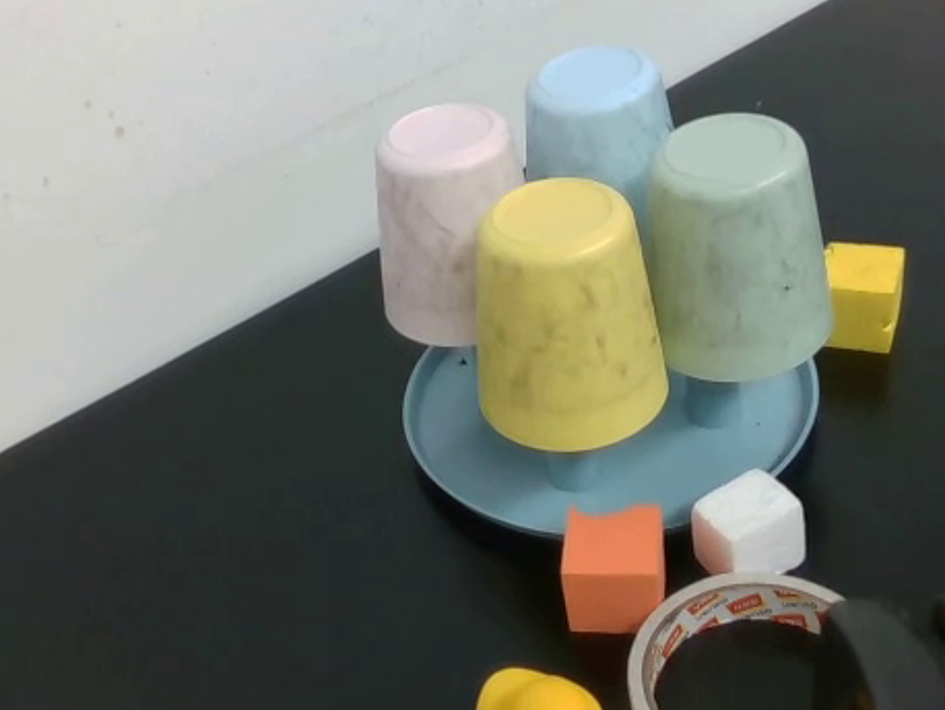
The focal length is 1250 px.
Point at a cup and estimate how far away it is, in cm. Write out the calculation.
Pixel: (448, 162)
Opposite edges: (449, 104), (449, 345)
Size in pixels = 345 - 104 = 241 px
True size ≈ 10.5 cm
Distance from the camera = focal length × true size / size in pixels = 1250 × 10.5 / 241 = 54.5 cm
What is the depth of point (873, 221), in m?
0.680
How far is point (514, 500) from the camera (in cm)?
54.9
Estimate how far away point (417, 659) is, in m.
0.494
